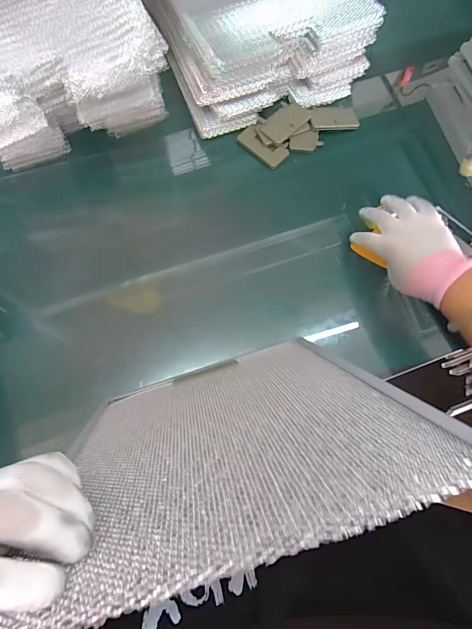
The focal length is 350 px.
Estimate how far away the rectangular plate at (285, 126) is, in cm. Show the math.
Opposite edges: (267, 139), (302, 107)
Real span ≈ 7.7 cm
Span in the image = √((302 − 267)² + (139 − 107)²) = 47 px
Distance from the camera = focal length × real span ÷ span in the image = 350 × 7.7 ÷ 47 = 57.3 cm
